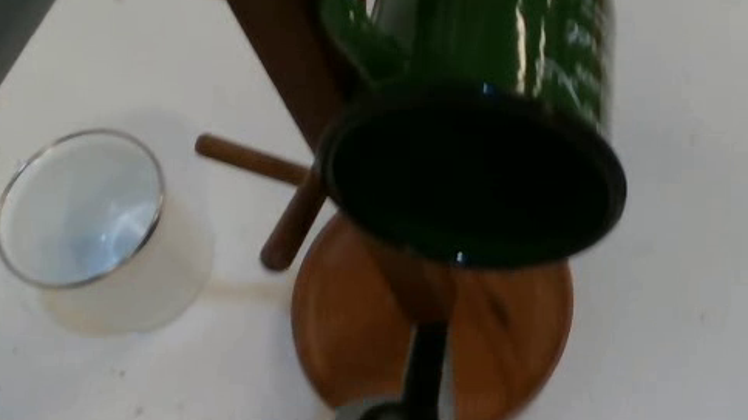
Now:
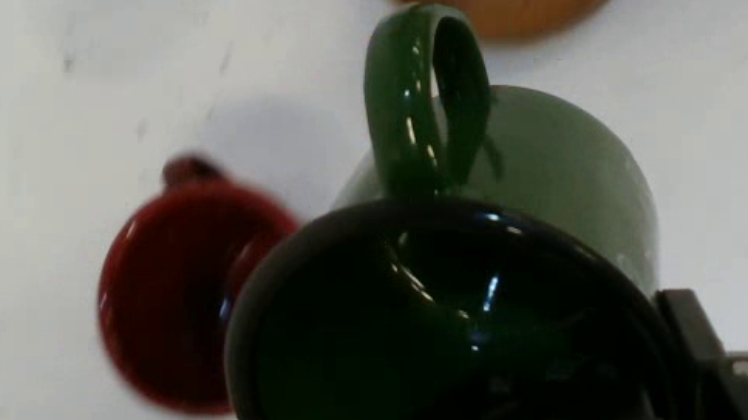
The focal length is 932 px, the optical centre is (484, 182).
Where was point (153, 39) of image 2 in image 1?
[64, 390]
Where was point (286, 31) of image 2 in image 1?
[202, 400]
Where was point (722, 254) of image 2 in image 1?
out of view
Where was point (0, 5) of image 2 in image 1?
out of view
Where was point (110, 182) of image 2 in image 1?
out of view
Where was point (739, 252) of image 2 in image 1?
out of view
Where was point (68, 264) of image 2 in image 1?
out of view
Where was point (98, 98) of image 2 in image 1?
out of view
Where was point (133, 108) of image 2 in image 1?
out of view
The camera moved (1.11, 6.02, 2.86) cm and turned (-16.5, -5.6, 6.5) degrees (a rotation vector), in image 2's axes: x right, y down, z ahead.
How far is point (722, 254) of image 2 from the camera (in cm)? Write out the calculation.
Match in image 1: out of view, so can't triangulate
Depth ≈ 41.4 cm
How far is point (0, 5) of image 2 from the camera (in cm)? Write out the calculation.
Match in image 1: out of view, so can't triangulate
Depth ≈ 54.0 cm
